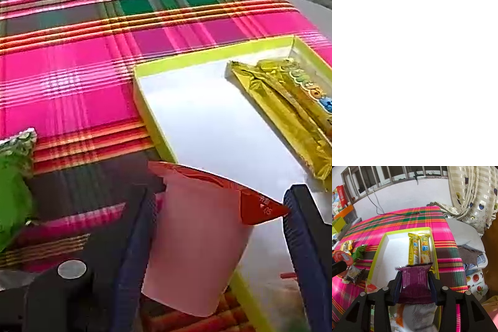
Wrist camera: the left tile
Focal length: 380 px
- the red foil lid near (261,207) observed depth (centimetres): 11
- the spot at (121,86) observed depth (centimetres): 31
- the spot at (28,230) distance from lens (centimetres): 23
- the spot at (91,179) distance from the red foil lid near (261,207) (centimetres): 16
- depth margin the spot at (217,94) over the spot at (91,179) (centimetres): 5
